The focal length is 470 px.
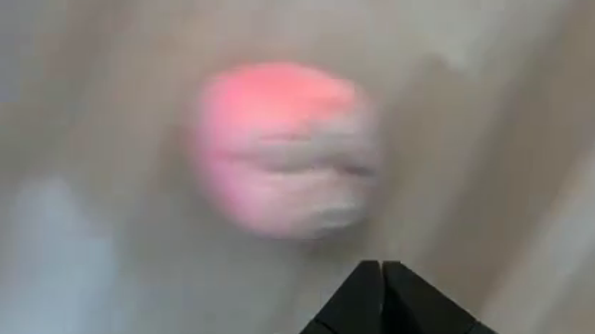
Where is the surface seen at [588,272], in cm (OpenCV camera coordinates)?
(9.9, 3.6, 14.7)

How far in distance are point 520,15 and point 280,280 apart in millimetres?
82

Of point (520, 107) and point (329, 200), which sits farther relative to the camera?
point (520, 107)

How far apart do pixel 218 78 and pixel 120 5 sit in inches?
0.73

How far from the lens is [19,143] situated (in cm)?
8.3

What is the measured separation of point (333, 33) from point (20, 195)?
0.206 ft

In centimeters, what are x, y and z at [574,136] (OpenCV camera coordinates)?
(7.7, -0.9, 12.4)

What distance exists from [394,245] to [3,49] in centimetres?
8.7

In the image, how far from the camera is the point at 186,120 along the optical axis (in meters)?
0.087

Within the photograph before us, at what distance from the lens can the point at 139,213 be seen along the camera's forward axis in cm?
9.1

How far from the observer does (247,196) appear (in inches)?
3.40

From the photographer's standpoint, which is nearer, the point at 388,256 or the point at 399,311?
the point at 399,311

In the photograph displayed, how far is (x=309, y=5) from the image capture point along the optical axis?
8.8 centimetres

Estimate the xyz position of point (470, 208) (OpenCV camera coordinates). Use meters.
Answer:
(0.046, 0.011, 0.120)

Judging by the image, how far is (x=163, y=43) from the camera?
0.272 ft

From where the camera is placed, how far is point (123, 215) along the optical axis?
91 millimetres

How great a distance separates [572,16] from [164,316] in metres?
0.118

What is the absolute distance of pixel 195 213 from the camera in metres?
0.094

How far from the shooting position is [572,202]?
0.133 meters

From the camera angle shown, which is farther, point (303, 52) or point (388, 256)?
point (388, 256)
